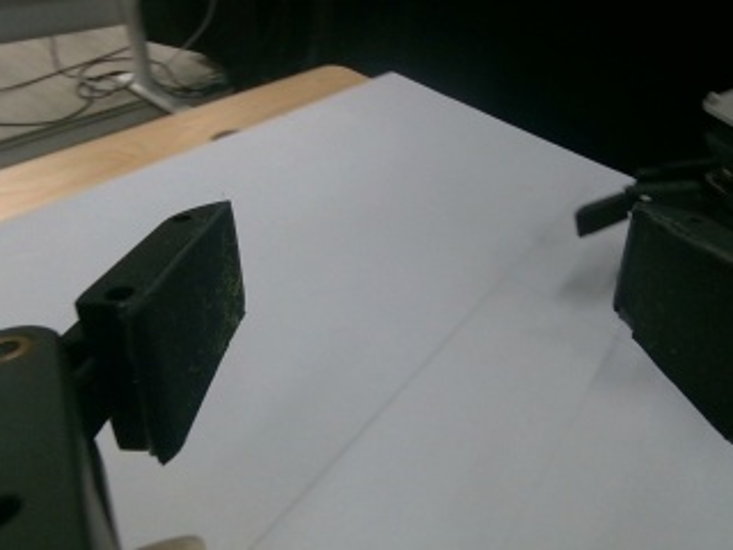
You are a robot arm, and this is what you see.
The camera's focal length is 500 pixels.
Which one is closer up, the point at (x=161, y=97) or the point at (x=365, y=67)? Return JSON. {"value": "point at (x=365, y=67)"}
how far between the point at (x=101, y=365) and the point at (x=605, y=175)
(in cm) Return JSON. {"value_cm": 56}
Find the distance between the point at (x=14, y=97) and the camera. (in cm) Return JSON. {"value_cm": 193}
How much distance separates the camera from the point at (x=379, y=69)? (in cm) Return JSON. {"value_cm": 163}
